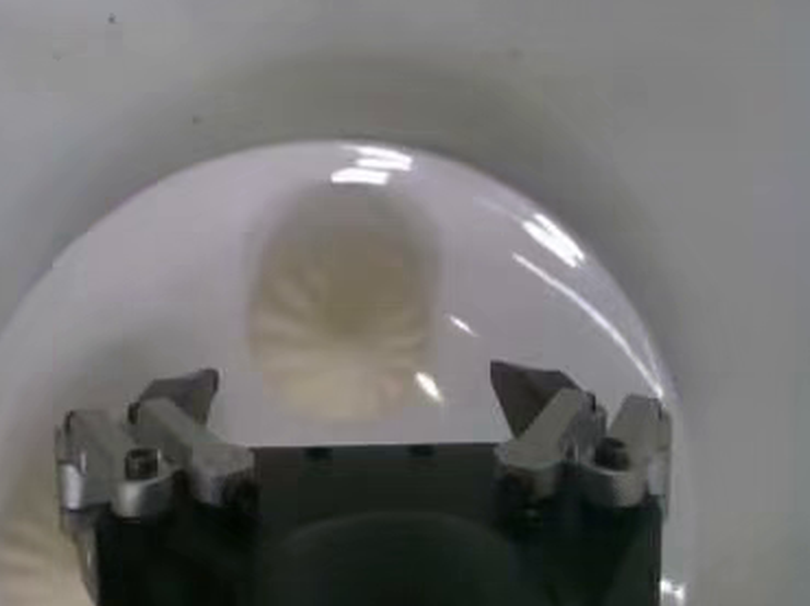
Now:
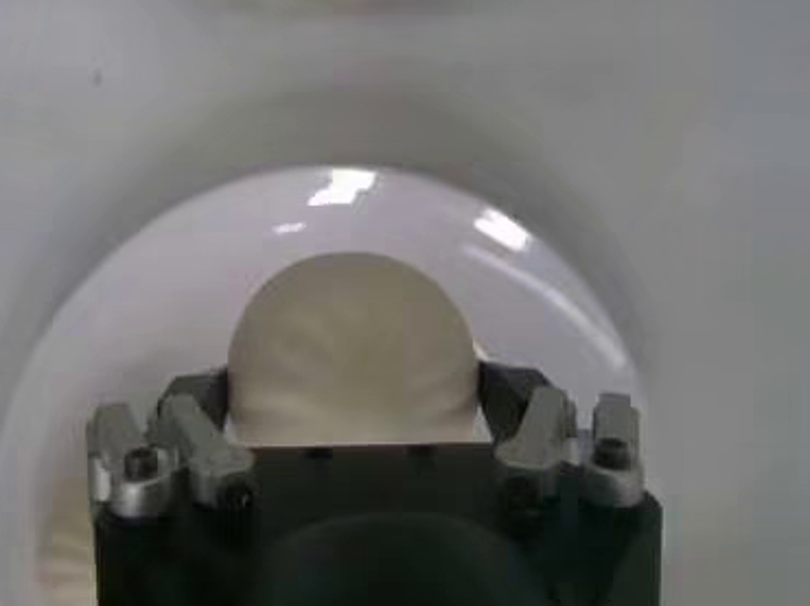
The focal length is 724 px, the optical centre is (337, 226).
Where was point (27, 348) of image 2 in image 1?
[5, 312]
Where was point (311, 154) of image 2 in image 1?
[336, 128]
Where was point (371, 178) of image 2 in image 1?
[404, 159]
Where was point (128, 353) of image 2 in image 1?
[114, 329]
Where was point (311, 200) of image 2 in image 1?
[336, 176]
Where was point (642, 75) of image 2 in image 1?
[718, 75]
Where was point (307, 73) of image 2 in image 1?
[343, 37]
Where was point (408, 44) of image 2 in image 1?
[459, 15]
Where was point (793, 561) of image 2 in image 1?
out of view
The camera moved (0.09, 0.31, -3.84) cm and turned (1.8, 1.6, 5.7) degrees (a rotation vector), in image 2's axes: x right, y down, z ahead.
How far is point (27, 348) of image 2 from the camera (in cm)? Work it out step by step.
In image 1: (5, 312)
Lens distortion: small
With the camera's turn undone = (5, 312) rotated by (-1.8, -1.6, -5.7) degrees = (-10, 371)
Parallax in x = -10 - 27 = -37 px
Pixels from centre = -10 - 337 = -347 px
Depth = (focal length · move right - pixels from centre · move ahead) / parallax = (724 · 0.09 - (-347) · (-3.84)) / (-37) = (65.16 - 1332.48) / (-37) = -1267.32 / (-37) = 34.3 cm
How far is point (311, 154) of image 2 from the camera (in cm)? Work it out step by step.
In image 1: (336, 128)
Lens distortion: small
With the camera's turn undone = (336, 128) rotated by (-1.8, -1.6, -5.7) degrees = (307, 153)
Parallax in x = 307 - 311 = -4 px, too small to triangulate
Estimated depth ≈ 37.4 cm
